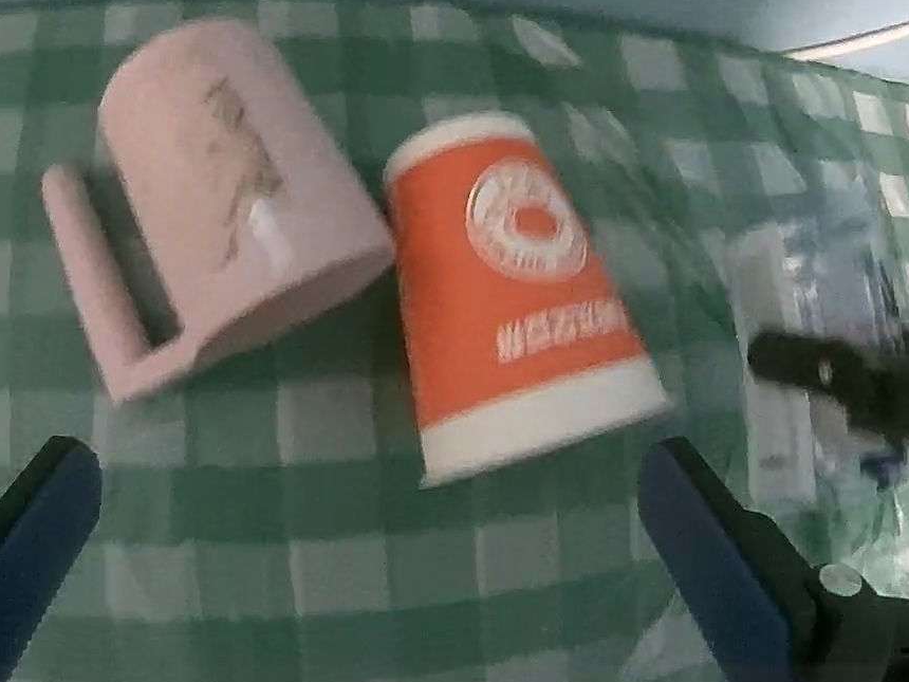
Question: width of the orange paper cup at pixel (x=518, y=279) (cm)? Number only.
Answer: 6.4

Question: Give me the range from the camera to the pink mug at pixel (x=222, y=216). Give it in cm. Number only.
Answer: 17.5

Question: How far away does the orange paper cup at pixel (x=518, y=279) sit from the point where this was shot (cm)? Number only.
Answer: 18.1

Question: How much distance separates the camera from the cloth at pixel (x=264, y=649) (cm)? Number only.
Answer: 20.3

